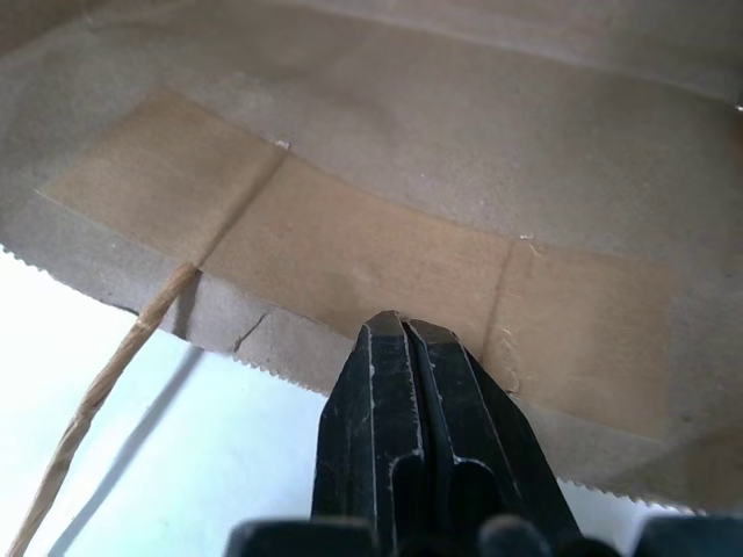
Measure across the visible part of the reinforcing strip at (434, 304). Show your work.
Actual size ≈ 15.4 cm
Endpoints: (61, 173), (665, 385)
Apparent size = √((665 - 61)² + (385 - 173)²) = 640 px
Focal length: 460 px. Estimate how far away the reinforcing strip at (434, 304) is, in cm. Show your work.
Depth = focal length × actual size / apparent size = 460 × 15.4 / 640 = 11.1 cm
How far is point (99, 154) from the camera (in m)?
0.123
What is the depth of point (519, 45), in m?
0.148
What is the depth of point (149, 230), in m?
0.112
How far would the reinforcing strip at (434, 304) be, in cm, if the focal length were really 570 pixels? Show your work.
Depth = focal length × actual size / apparent size = 570 × 15.4 / 640 = 13.7 cm
